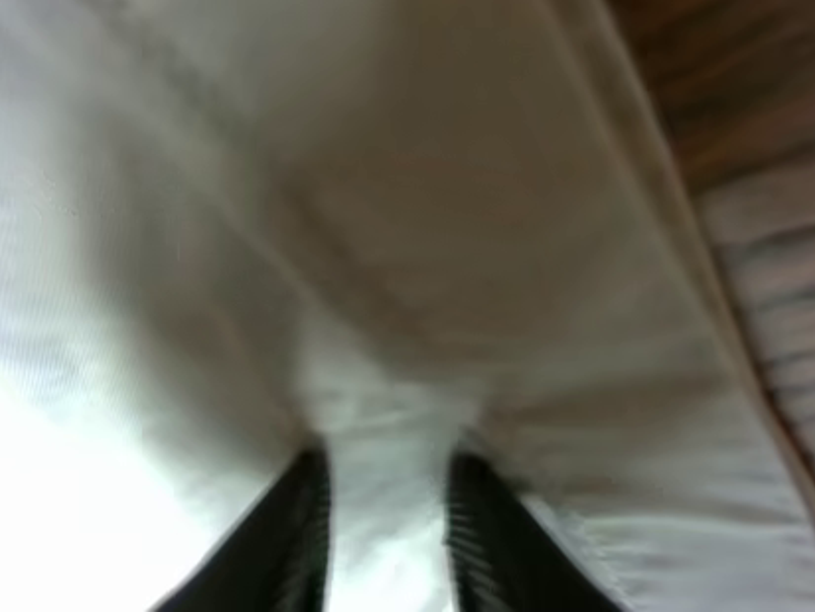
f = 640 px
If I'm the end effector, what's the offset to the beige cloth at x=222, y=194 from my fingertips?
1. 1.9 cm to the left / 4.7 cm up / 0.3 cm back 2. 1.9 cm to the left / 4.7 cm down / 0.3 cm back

1

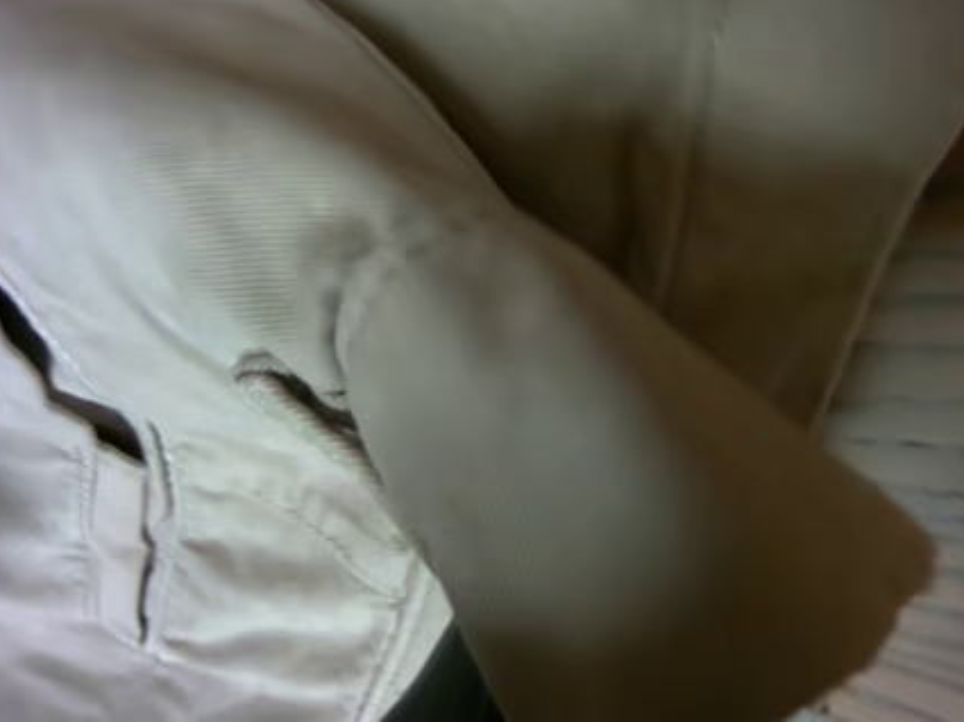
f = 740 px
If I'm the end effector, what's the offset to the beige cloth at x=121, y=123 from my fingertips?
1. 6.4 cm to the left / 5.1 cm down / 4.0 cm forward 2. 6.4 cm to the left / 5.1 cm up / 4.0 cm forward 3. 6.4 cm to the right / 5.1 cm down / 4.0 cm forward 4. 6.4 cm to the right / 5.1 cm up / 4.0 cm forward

2

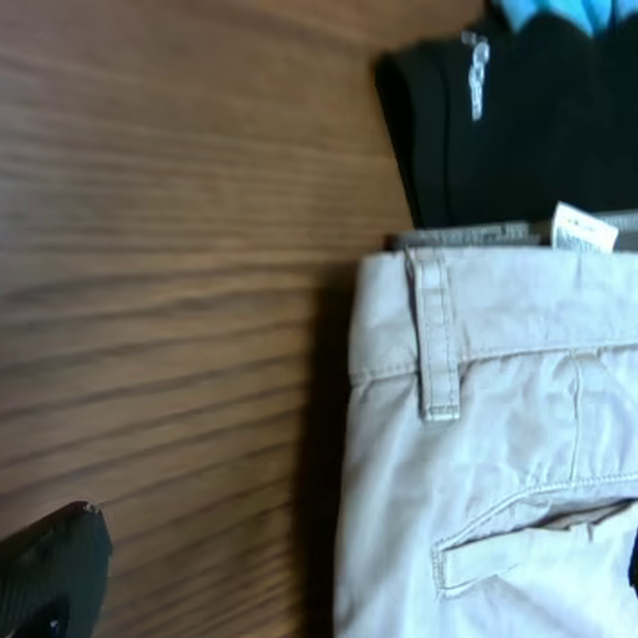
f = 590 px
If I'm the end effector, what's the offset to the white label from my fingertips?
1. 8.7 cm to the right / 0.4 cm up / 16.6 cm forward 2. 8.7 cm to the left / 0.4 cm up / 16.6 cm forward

1

